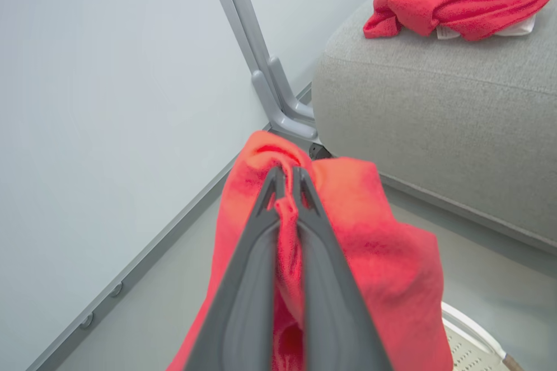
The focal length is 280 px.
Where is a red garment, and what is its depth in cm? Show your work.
Location: (474, 0)
Edges: (374, 4), (545, 4)
Span in the image = 545 - 374 = 171 px
Actual span ≈ 19.8 cm
Depth = focal length · actual span / span in the image = 280 · 19.8 / 171 = 32.4 cm
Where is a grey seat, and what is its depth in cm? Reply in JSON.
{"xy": [492, 121], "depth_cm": 31.8}
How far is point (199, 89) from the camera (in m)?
0.585
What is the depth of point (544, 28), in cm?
30.4
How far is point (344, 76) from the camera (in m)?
0.442
